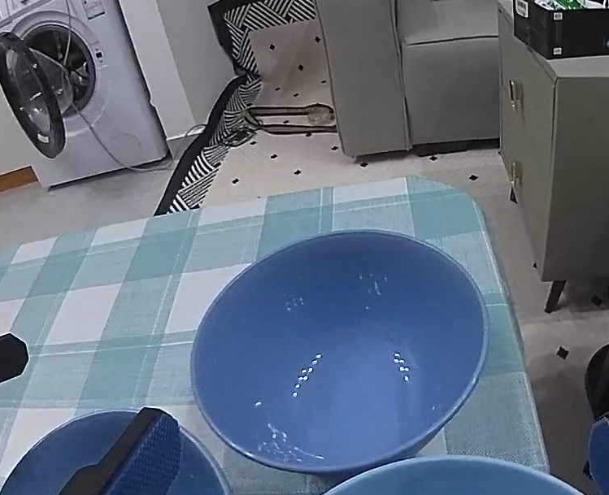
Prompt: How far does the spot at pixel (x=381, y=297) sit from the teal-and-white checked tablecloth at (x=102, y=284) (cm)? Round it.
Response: Around 33 centimeters.

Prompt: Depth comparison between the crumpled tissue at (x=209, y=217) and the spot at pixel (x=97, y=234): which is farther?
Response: No crumpled tissue in view.

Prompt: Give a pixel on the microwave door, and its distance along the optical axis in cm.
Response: Not in this picture.

